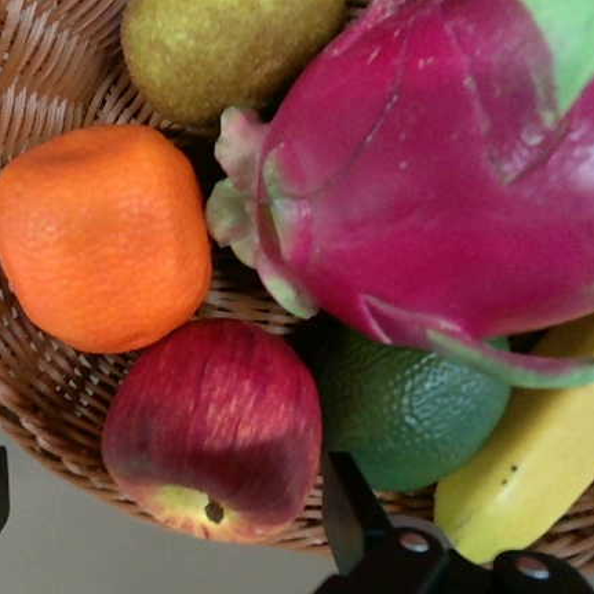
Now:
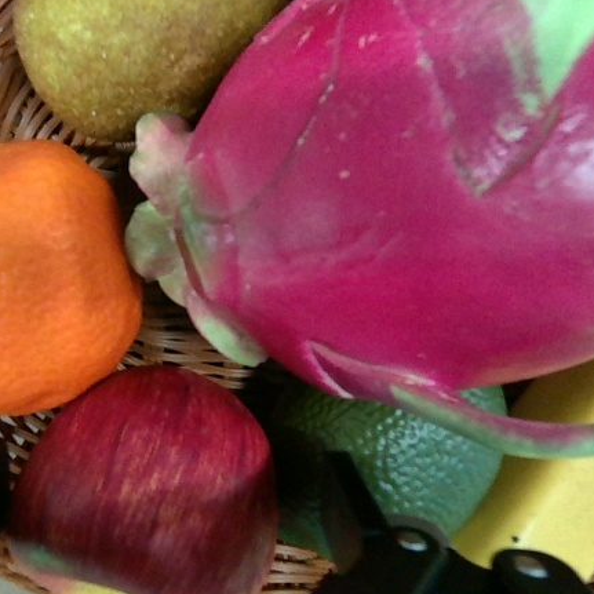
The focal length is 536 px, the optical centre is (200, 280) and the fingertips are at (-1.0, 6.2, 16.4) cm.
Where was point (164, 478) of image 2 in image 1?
[240, 404]
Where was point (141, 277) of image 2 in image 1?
[216, 243]
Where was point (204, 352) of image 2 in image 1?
[252, 311]
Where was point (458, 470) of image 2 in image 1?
[470, 409]
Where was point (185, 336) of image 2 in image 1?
[236, 297]
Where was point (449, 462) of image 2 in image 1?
[464, 402]
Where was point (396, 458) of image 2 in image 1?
[420, 397]
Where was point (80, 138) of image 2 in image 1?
[157, 121]
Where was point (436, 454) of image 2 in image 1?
[453, 395]
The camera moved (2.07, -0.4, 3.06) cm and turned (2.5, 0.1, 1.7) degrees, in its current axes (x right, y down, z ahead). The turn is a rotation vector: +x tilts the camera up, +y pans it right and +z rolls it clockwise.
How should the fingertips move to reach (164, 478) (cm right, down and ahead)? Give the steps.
Same point in image 1: (240, 404)
Lens distortion: small
Corrected for the turn = (240, 404) rotated by (-2.5, -0.1, -1.7) degrees = (244, 428)
Shift in x = 244 − 164 = 80 px
Pixels from centre = 244 − 200 = 44 px
Depth = (focal length × move right − pixels from centre × move ahead) ÷ shift = (536 × 2.07 − 44 × 3.06) ÷ 80 = (1109.52 − 134.64) ÷ 80 = 974.88 ÷ 80 = 12.2 cm
Right of the camera = (x − centre x) × depth ÷ focal length = (164 − 200) × 12.2 ÷ 536 = -0.8 cm
Down from the camera = (y − centre y) × depth ÷ focal length = (478 − 280) × 12.2 ÷ 536 = 4.5 cm
From the fingertips = (right, down, depth) − fingertips = (-0.8, 4.5, 12.2) − (-1.0, 6.2, 16.4) = (0.2, -1.7, -4.2) cm
Would the fingertips close on that exact spot? no
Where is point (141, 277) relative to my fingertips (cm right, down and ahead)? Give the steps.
Same point in image 1: (216, 243)
Lens distortion: small
Corrected for the turn = (216, 243) rotated by (-2.5, -0.1, -1.7) degrees = (214, 266)
Shift in x = 214 − 141 = 73 px
Pixels from centre = 214 − 200 = 14 px
Depth = (focal length × move right − pixels from centre × move ahead) ÷ shift = (536 × 2.07 − 14 × 3.06) ÷ 73 = (1109.52 − 42.84) ÷ 73 = 1066.68 ÷ 73 = 14.6 cm
Right of the camera = (x − centre x) × depth ÷ focal length = (141 − 200) × 14.6 ÷ 536 = -1.6 cm
Down from the camera = (y − centre y) × depth ÷ focal length = (277 − 280) × 14.6 ÷ 536 = -0.1 cm
From the fingertips = (right, down, depth) − fingertips = (-1.6, -0.1, 14.6) − (-1.0, 6.2, 16.4) = (-0.6, -6.3, -1.8) cm
Would the fingertips close on that exact spot? no
